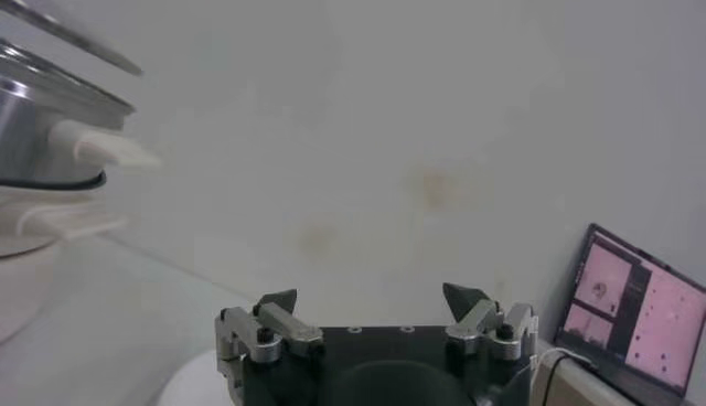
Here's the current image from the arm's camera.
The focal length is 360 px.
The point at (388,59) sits 63.7 cm from the camera.
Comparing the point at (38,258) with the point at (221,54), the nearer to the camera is the point at (38,258).
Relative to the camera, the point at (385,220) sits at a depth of 66.2 cm.
